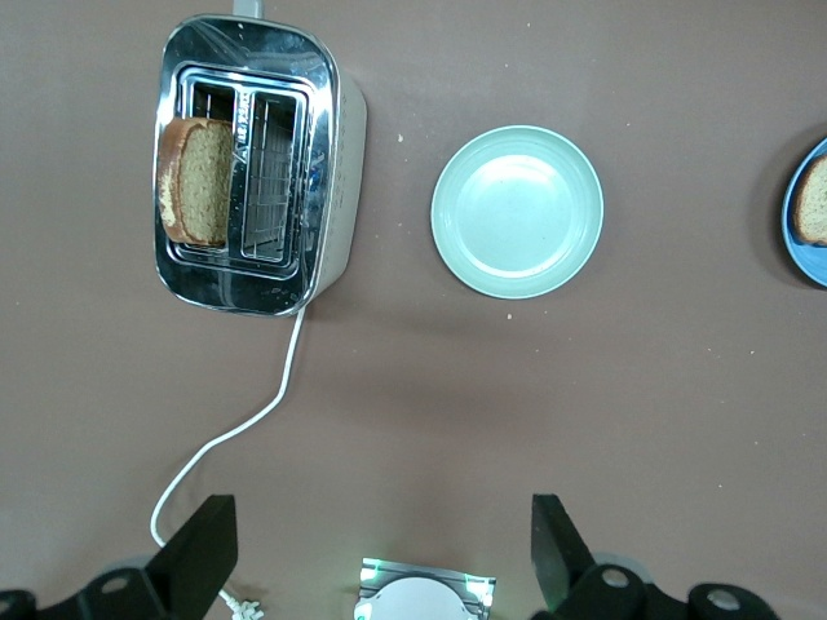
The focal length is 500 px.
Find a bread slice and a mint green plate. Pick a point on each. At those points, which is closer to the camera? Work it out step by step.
Bread slice: at (197, 145), depth ~ 40.0 cm
Mint green plate: at (518, 196), depth ~ 59.2 cm
Compare the depths: 40.0 < 59.2
Closer to the camera: bread slice
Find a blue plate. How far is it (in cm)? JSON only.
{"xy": [799, 251], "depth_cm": 58.8}
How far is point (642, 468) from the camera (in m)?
0.678
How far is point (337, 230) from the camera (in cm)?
49.8
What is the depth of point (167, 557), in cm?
11.5
